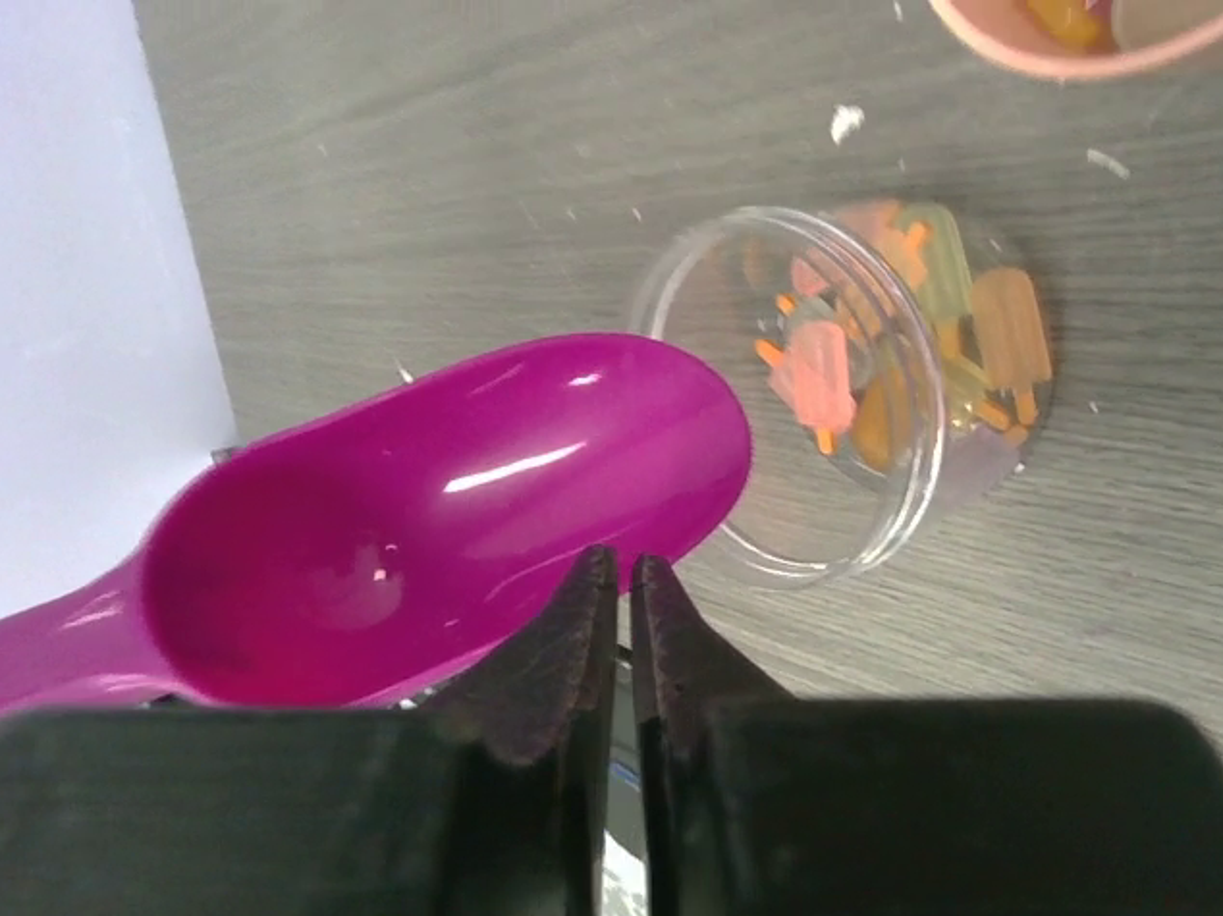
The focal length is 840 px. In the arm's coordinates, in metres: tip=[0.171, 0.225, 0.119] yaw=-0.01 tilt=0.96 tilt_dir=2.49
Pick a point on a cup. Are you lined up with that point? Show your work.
Cup: at (842, 386)
Going straight down, the gripper lands at: (937, 447)
Gap right in the image ≈ -0.025 m
Gap up in the image ≈ 0.014 m
Image right, in the arm's axes = (cos(yaw), sin(yaw)) = (cos(-0.01), sin(-0.01)) = (1.000, -0.010)
Image up, in the arm's axes = (-sin(yaw), cos(yaw)) = (0.010, 1.000)
Move = gap right * image right + gap up * image up = -0.025 * (1.000, -0.010) + 0.014 * (0.010, 1.000) = (-0.025, 0.014) m
New position = tip + move = (0.171, 0.225) + (-0.025, 0.014) = (0.146, 0.239) m
Distance to move = sqrt((-0.025)^2 + 0.014^2) = 0.029 m
Lined up (within 0.02 m)? 0.029 >= 0.02, so no
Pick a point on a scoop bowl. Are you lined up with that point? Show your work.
Scoop bowl: at (450, 511)
Going straight down, the gripper lands at: (937, 447)
Gap right in the image ≈ -0.045 m
Gap up in the image ≈ 0.001 m
Image right, in the arm's axes = (cos(yaw), sin(yaw)) = (cos(-0.01), sin(-0.01)) = (1.000, -0.010)
Image up, in the arm's axes = (-sin(yaw), cos(yaw)) = (0.010, 1.000)
Move = gap right * image right + gap up * image up = -0.045 * (1.000, -0.010) + 0.001 * (0.010, 1.000) = (-0.045, 0.001) m
New position = tip + move = (0.171, 0.225) + (-0.045, 0.001) = (0.126, 0.226) m
Distance to move = sqrt((-0.045)^2 + 0.001^2) = 0.045 m
Lined up (within 0.02 m)? 0.045 >= 0.02, so no
